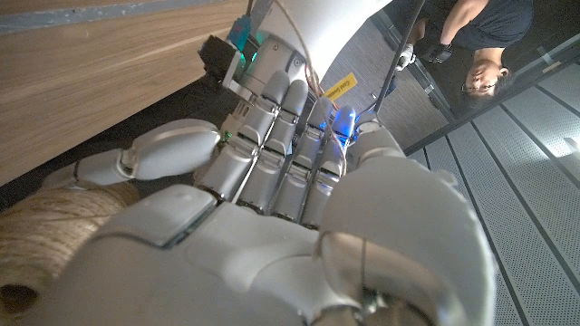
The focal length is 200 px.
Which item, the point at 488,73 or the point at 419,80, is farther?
the point at 419,80

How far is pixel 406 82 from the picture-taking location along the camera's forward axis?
5.853 feet

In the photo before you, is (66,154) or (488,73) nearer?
(66,154)

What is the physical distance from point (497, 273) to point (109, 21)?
5.244 ft

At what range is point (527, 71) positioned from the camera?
1.441 metres

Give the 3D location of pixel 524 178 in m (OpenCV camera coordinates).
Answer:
(1.304, 0.046, 1.140)

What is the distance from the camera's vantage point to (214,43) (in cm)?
17.3

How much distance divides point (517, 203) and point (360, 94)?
4.479 ft

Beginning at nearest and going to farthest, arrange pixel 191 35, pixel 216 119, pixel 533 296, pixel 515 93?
pixel 191 35 → pixel 216 119 → pixel 533 296 → pixel 515 93

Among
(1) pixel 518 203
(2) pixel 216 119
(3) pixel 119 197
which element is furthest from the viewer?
(1) pixel 518 203

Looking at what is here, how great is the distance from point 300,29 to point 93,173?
0.187m

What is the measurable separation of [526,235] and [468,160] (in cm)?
64.6

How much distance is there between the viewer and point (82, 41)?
30.1 cm

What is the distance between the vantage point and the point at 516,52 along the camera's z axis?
1.416 m

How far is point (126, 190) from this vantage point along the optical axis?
17.5cm

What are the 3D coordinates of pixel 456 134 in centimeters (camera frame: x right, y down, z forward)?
(141.4, -28.7, 175.2)

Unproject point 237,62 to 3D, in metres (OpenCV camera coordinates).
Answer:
(-0.049, -0.088, 0.176)

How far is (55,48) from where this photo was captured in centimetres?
27.7

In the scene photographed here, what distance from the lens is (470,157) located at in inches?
59.13

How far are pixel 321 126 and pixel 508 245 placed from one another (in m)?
1.436

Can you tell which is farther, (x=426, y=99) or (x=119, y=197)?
(x=426, y=99)

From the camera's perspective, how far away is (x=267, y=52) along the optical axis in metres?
0.180

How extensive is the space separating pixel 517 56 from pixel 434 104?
1.737ft
